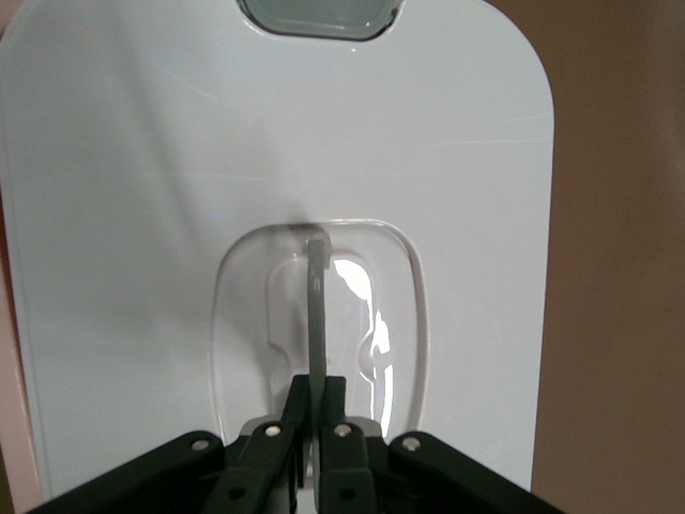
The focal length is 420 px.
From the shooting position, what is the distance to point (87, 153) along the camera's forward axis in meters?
0.17

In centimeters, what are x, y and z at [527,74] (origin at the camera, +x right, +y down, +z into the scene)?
(9.1, -9.4, 20.6)

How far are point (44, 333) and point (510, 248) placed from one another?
8.71 inches

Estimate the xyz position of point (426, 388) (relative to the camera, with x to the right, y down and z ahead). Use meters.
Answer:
(0.042, 0.066, 0.216)

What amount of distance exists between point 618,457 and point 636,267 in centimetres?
20.9

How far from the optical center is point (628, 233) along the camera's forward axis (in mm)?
413

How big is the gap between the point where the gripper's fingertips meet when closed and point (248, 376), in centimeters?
4.9

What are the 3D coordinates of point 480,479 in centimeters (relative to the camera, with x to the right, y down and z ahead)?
(3.1, 5.1, 9.6)

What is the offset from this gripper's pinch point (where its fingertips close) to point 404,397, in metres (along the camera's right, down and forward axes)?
(0.041, 0.008, 0.051)

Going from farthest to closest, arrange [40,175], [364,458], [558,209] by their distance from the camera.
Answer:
[558,209] > [40,175] > [364,458]

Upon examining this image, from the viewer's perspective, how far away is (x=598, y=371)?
425mm

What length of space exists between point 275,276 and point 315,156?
0.06 metres

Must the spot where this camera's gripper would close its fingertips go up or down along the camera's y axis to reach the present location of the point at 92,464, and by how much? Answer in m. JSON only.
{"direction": "down", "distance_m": 0.030}

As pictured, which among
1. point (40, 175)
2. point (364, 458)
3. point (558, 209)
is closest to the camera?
point (364, 458)

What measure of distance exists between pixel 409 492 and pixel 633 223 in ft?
1.38

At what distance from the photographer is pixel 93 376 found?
0.18m

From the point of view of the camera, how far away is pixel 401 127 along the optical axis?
197 mm

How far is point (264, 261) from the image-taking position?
0.633ft

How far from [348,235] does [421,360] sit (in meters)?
0.08

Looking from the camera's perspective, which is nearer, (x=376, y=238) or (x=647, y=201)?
(x=376, y=238)

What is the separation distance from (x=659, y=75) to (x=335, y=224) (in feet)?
1.31

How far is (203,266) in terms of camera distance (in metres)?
0.19

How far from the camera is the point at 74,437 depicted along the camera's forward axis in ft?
0.60

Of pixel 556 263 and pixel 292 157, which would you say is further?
pixel 556 263

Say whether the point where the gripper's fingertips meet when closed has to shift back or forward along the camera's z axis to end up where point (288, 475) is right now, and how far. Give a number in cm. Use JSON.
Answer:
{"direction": "back", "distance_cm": 5.4}

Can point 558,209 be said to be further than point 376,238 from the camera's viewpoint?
Yes

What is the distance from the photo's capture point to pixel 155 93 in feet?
0.56
